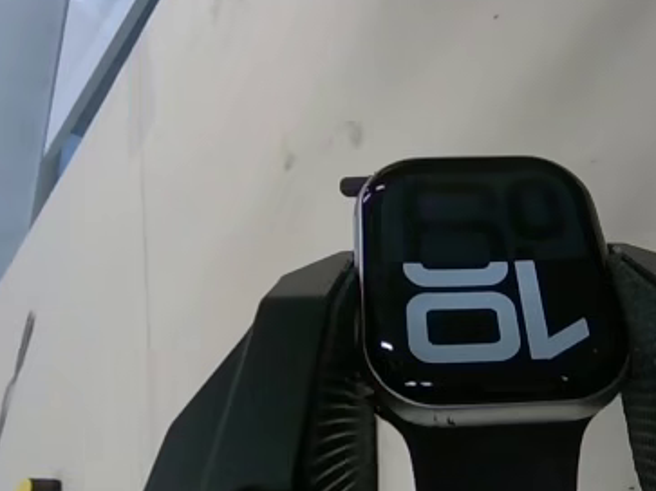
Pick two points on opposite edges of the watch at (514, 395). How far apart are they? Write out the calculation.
True size ≈ 2.7 cm
Edges: (378, 403), (617, 390)
Size in the image = √((617 − 378)² + (403 − 390)²) = 239 px
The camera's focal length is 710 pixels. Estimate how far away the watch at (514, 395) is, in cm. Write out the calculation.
Depth = focal length × true size ÷ size in the image = 710 × 2.7 ÷ 239 = 8.0 cm
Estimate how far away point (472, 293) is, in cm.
8.6
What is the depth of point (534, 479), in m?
0.082
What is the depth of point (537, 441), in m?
0.081
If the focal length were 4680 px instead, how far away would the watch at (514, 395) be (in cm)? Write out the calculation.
Depth = focal length × true size ÷ size in the image = 4680 × 2.7 ÷ 239 = 52.9 cm
